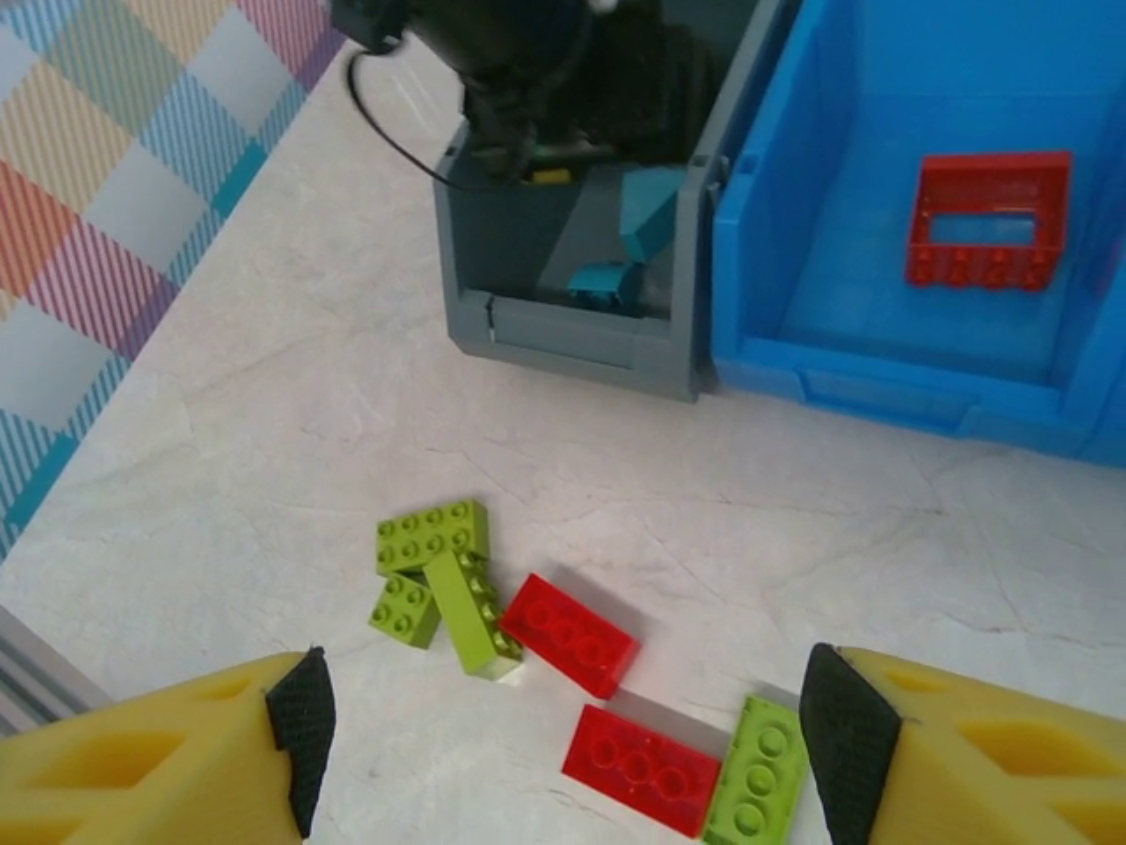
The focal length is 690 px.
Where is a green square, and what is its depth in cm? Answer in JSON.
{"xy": [767, 757], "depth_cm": 28.8}
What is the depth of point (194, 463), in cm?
51.8
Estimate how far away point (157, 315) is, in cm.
67.7
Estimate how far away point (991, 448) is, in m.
0.32
